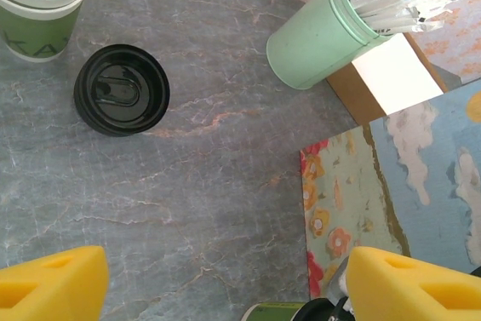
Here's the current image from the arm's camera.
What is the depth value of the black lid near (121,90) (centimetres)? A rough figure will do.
34
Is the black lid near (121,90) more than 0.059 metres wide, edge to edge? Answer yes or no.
Yes.
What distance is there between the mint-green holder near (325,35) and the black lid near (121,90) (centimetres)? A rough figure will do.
26
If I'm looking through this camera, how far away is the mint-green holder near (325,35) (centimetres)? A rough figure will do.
43
